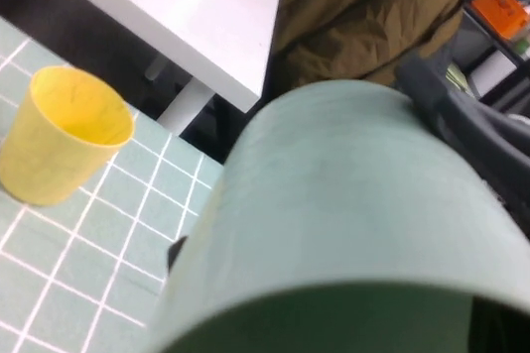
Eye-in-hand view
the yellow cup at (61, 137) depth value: 39 centimetres
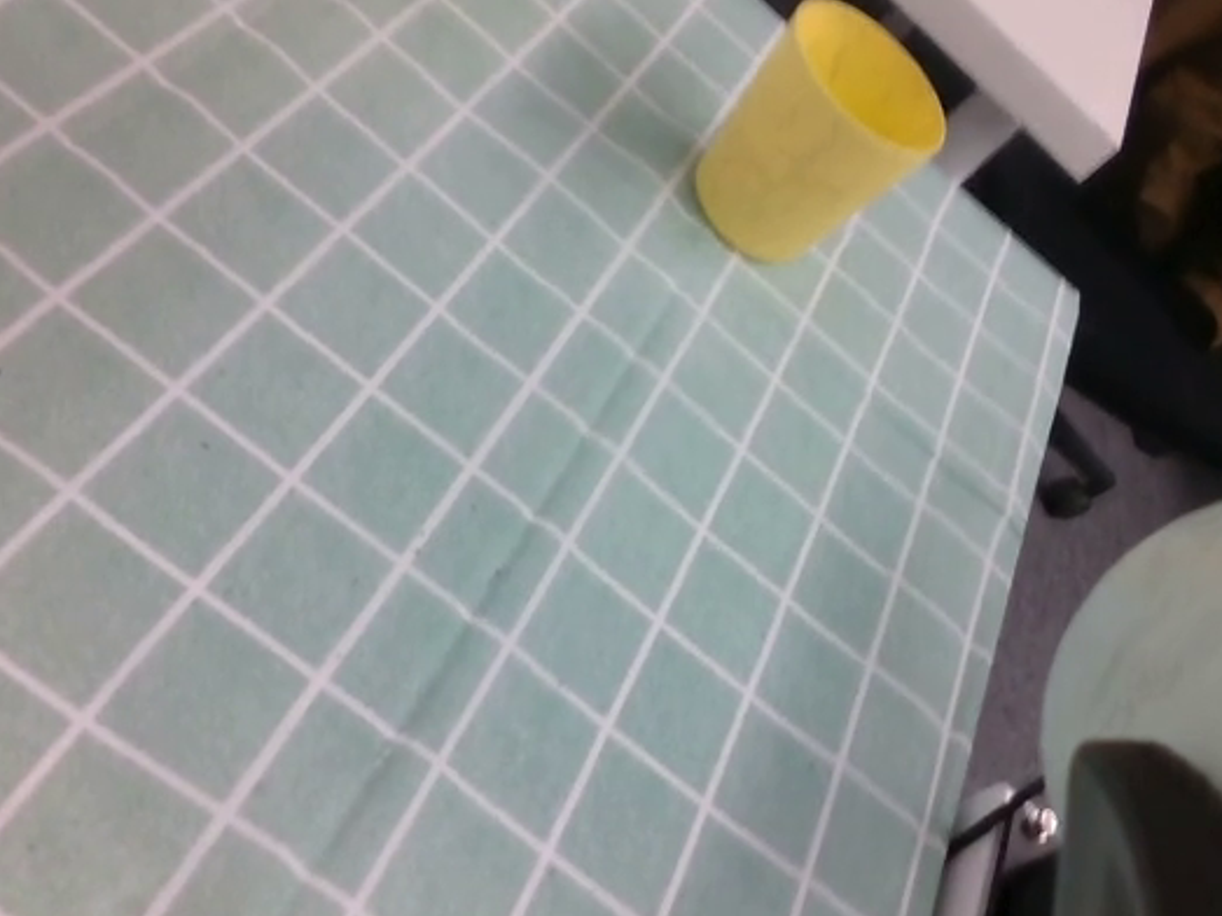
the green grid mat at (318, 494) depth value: 41 centimetres
